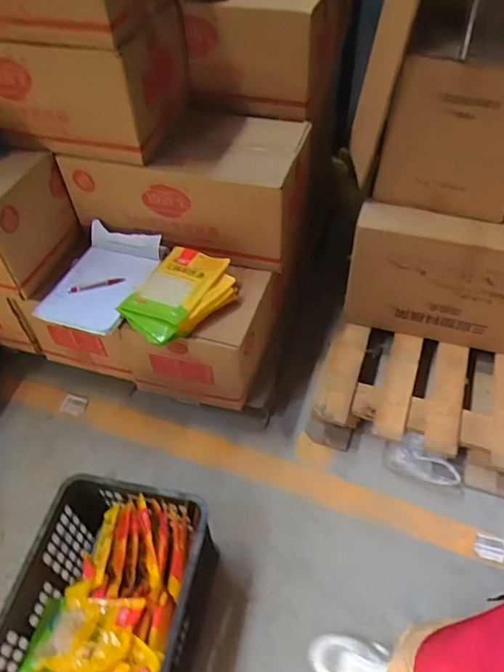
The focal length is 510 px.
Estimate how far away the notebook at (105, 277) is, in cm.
135.5
